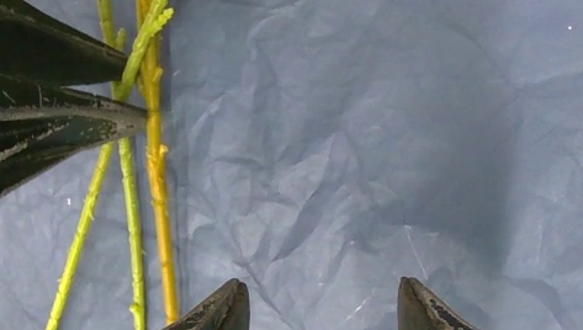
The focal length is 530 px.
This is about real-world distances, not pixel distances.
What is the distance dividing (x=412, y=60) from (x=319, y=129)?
43 mm

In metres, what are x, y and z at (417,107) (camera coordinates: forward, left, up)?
(0.190, -0.045, 0.020)

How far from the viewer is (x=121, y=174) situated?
254mm

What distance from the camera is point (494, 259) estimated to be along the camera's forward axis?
175 mm

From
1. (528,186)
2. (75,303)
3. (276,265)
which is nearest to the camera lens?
(528,186)

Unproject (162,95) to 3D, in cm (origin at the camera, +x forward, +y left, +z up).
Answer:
(24.2, 5.6, 3.0)

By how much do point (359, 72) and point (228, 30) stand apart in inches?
2.36

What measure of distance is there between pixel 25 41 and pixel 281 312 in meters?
0.137

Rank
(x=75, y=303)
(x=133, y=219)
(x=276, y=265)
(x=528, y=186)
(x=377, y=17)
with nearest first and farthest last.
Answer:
(x=528, y=186)
(x=377, y=17)
(x=276, y=265)
(x=133, y=219)
(x=75, y=303)

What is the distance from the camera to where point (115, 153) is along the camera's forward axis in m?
0.254

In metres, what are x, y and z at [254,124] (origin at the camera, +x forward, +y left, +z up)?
(0.222, 0.015, 0.016)

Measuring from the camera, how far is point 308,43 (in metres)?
0.211

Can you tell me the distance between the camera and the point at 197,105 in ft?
0.768

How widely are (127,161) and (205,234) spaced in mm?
49

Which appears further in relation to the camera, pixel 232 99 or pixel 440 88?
pixel 232 99

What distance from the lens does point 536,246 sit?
16.9 centimetres

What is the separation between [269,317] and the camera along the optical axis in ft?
0.731

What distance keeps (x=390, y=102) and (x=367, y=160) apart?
0.023 m

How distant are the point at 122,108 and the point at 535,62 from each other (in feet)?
0.483

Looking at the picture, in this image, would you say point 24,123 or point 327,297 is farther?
point 327,297

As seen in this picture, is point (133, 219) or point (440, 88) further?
point (133, 219)

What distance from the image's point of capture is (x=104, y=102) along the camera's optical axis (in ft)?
0.652

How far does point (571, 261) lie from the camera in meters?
0.164
